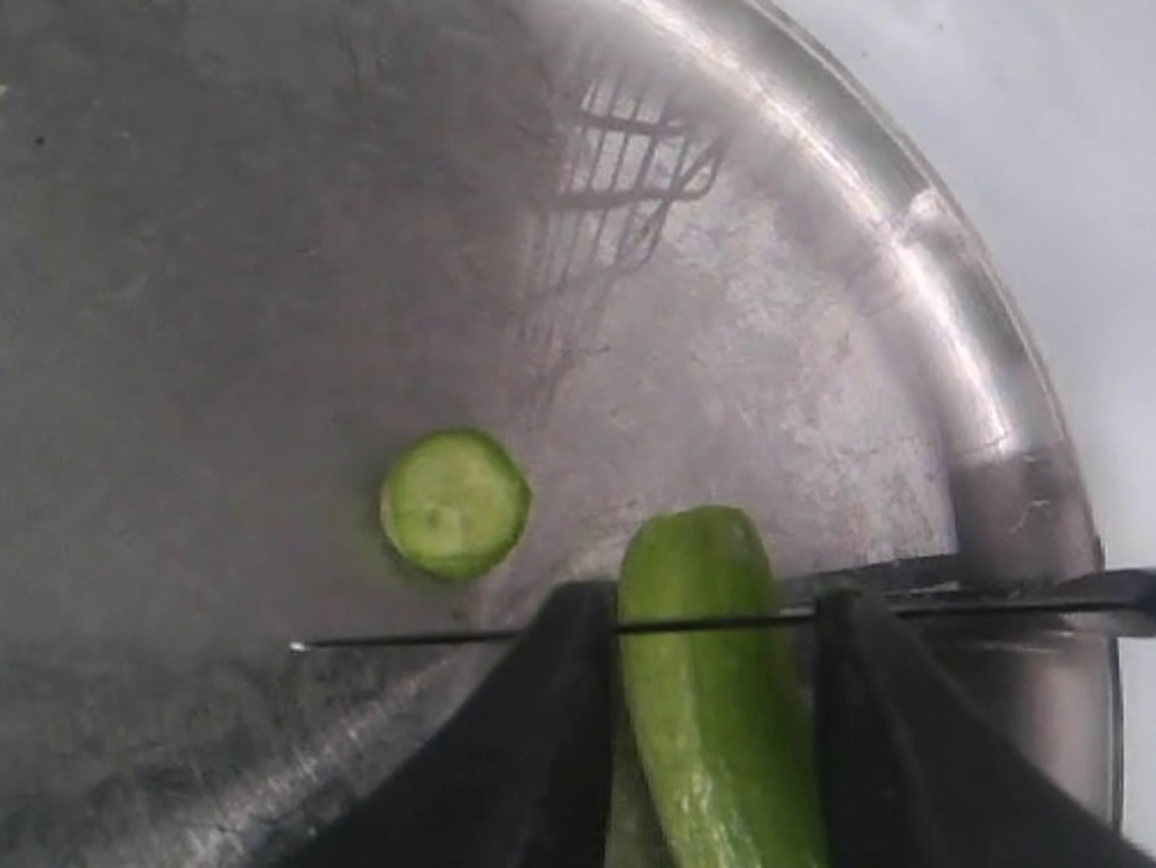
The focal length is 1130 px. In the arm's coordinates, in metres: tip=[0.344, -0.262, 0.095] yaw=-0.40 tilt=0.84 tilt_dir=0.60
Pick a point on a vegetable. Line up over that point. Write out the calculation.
Vegetable: pixel (739, 809)
Spot straight below the gripper: (485, 691)
Error right in the image ~ 0.015 m
Error up in the image ~ -0.015 m
Image right, in the arm's axes = (cos(yaw), sin(yaw)) = (cos(-0.40), sin(-0.40)) = (0.921, -0.389)
Image up, in the arm's axes = (-sin(yaw), cos(yaw)) = (0.389, 0.921)
Move = error right * image right + error up * image up = 0.015 * (0.921, -0.389) + (-0.015) * (0.389, 0.921) = (0.008, -0.020) m
Target = tip + move = (0.344, -0.262) + (0.008, -0.020) = (0.352, -0.282) m
Length of the move = sqrt(0.008**2 + (-0.020)**2) = 0.022 m
Lined up to begin with (within 0.02 m)? 0.022 >= 0.02, so no
